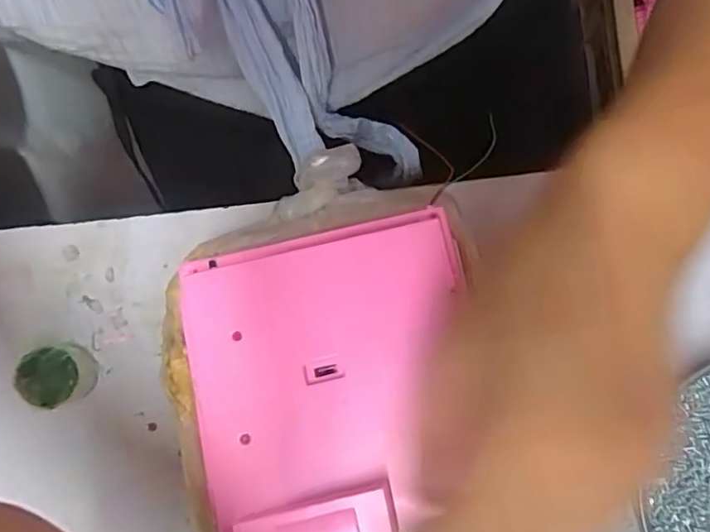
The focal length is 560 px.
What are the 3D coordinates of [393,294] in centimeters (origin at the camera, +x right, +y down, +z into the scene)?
(1.8, 1.3, 24.6)

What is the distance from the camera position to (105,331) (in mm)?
329

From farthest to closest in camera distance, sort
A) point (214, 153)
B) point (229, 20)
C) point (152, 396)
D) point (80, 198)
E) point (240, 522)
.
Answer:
point (80, 198) → point (214, 153) → point (152, 396) → point (229, 20) → point (240, 522)

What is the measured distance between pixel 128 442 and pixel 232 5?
22.3 cm

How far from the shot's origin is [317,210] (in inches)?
11.63

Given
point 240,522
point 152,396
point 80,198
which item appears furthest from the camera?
point 80,198

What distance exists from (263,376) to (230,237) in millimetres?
77

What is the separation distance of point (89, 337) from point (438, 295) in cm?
19.9

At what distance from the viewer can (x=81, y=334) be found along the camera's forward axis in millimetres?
331

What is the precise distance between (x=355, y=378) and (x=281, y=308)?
0.149 feet

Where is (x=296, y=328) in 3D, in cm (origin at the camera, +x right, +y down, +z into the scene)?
(-2.4, 2.8, 25.4)

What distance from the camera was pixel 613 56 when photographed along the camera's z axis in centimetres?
60.2

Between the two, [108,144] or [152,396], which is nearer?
[152,396]

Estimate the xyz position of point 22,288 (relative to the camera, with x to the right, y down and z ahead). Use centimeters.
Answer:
(-17.9, 1.3, 34.3)

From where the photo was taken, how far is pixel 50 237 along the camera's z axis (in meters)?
0.34

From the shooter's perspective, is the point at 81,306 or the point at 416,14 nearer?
the point at 416,14

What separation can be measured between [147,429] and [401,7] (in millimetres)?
250

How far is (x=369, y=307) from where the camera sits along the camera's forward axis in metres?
0.25

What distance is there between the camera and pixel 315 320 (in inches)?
9.94

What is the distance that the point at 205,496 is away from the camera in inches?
10.17

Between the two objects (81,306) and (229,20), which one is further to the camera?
(81,306)

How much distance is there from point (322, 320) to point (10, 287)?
0.20 meters

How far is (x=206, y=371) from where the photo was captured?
10.22 inches
